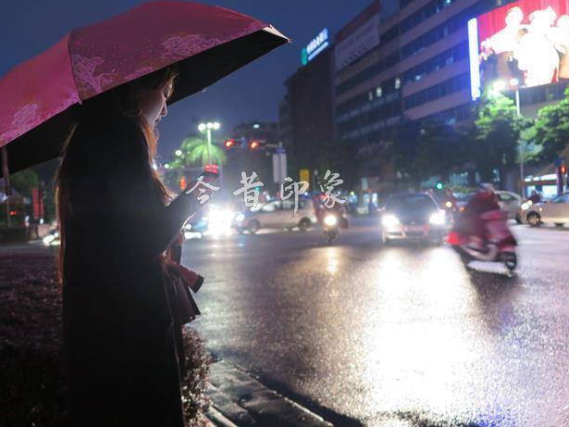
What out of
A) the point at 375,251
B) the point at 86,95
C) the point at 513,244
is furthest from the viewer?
the point at 375,251

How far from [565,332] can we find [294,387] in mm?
3195

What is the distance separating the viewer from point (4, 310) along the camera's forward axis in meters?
3.79

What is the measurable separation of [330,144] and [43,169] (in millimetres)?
34586

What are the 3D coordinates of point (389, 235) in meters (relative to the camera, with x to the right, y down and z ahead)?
(3.15, 0.67, 18.52)

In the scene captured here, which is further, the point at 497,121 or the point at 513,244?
the point at 497,121

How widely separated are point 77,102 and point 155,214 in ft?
1.22

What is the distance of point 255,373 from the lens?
5467mm

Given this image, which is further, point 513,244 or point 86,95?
point 513,244

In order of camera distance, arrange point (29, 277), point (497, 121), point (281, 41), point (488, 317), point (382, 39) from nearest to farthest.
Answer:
point (281, 41) → point (29, 277) → point (488, 317) → point (497, 121) → point (382, 39)

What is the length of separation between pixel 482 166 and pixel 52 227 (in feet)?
104

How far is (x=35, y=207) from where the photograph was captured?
109 feet

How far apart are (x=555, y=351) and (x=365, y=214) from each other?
52.2 metres

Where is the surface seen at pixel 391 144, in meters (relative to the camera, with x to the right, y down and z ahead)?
(11.41, -7.30, 64.89)

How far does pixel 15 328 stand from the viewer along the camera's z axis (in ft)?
10.7

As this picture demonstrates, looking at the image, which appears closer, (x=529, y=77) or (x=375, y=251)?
(x=375, y=251)

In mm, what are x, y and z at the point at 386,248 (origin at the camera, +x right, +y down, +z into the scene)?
(2907, 1001, 17538)

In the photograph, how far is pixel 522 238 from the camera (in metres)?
19.4

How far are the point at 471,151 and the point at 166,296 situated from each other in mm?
48432

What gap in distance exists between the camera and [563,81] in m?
47.4

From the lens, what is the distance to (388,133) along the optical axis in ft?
244

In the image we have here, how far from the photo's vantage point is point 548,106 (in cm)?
4549

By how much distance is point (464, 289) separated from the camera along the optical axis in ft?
31.3
